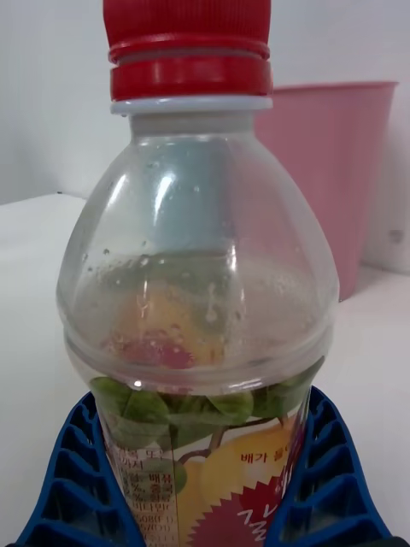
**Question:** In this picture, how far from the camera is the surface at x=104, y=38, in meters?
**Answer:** 0.617

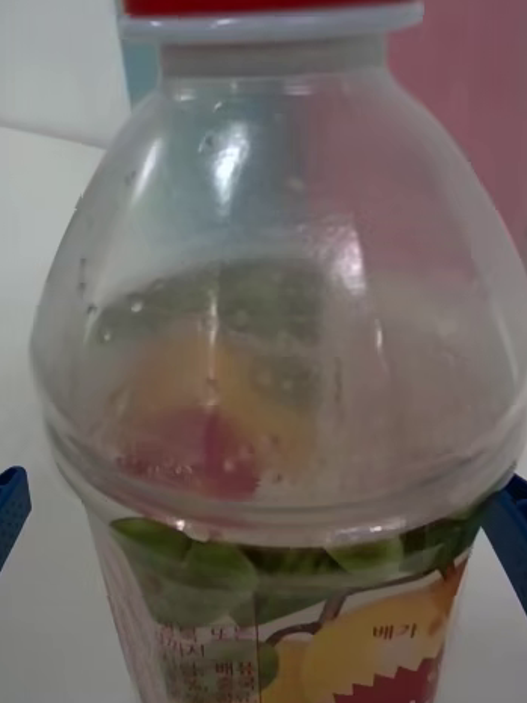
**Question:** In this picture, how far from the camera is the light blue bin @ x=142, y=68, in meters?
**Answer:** 0.399

